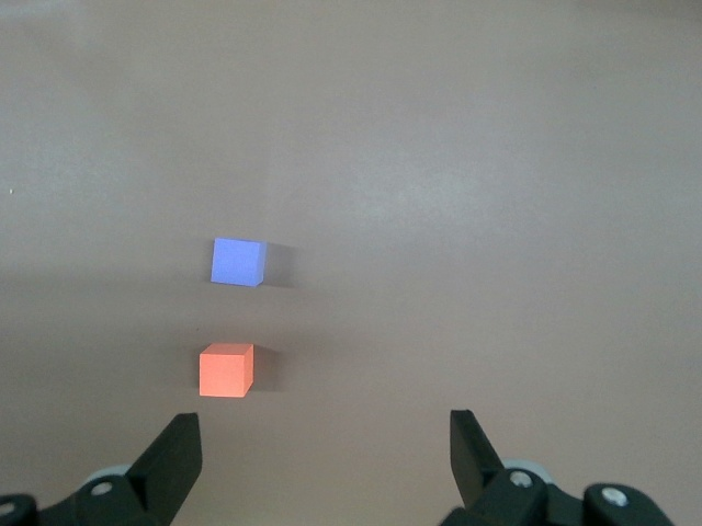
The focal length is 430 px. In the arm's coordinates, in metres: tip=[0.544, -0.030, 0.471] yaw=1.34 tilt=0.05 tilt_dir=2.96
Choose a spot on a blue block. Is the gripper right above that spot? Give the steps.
Blue block: at (239, 258)
Where the gripper would land: (344, 282)
Error right in the image ≈ -0.137 m
Error up in the image ≈ 0.043 m
Image right, in the arm's axes = (cos(yaw), sin(yaw)) = (cos(1.34), sin(1.34)) = (0.229, 0.973)
Image up, in the arm's axes = (-sin(yaw), cos(yaw)) = (-0.973, 0.229)
Move = error right * image right + error up * image up = -0.137 * (0.229, 0.973) + 0.043 * (-0.973, 0.229) = (-0.073, -0.123) m
New position = tip + move = (0.544, -0.030) + (-0.073, -0.123) = (0.471, -0.153) m
Length of the move = sqrt((-0.073)^2 + (-0.123)^2) = 0.143 m
Lined up (within 0.02 m)? 0.143 >= 0.02, so no
